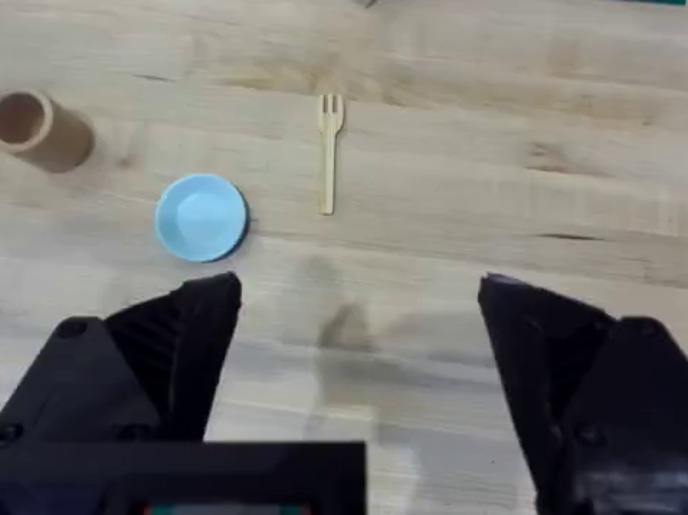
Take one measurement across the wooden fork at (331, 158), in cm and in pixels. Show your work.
True span ≈ 11.0 cm
Edge pixels: (331, 95), (331, 213)
Span in pixels = 213 - 95 = 118 px
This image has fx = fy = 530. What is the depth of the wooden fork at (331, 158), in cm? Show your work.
Depth = focal length × true span / span in pixels = 530 × 11.0 / 118 = 49.4 cm
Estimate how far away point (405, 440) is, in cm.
44.0
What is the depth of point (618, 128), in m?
0.477
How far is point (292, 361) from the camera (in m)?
0.450
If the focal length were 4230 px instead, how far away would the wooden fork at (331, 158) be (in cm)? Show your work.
Depth = focal length × true span / span in pixels = 4230 × 11.0 / 118 = 394.3 cm
